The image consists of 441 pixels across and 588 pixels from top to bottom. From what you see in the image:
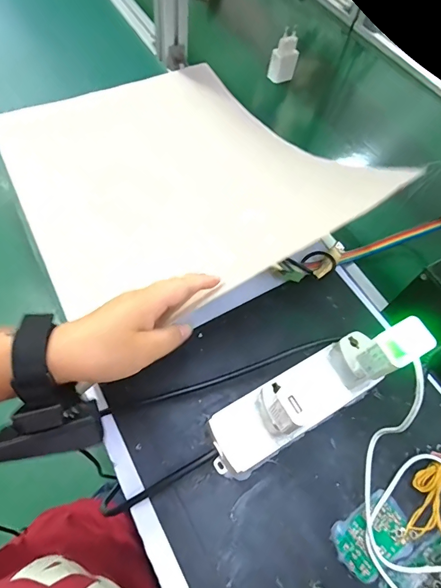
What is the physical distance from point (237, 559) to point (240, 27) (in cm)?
207.4

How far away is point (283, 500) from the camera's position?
12.87 inches

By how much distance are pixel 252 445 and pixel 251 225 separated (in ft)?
1.56

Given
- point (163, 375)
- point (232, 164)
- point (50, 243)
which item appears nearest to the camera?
point (163, 375)

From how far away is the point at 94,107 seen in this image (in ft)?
1.90

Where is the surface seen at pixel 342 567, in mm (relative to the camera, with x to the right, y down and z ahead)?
(98, 220, 303)

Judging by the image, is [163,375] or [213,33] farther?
[213,33]

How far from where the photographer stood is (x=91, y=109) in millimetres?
577

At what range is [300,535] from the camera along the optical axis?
31.5 cm

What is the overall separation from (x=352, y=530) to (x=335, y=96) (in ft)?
3.01

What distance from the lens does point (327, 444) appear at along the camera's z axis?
0.35 metres

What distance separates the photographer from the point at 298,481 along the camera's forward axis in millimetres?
334

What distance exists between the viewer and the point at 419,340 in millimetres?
269

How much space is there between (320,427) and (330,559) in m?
0.10

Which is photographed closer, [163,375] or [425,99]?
[163,375]

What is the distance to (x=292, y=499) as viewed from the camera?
328mm

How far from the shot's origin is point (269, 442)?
0.32 metres

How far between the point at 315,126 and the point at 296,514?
0.96 metres

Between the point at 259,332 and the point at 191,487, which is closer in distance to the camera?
the point at 191,487

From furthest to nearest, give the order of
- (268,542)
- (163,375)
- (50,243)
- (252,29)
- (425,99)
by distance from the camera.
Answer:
(252,29), (425,99), (50,243), (163,375), (268,542)

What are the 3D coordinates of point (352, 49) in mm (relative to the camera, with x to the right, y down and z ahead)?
(287, -531, 819)

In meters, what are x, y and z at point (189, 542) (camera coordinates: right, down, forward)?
(-0.025, 0.201, 0.305)

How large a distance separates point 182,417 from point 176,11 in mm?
581
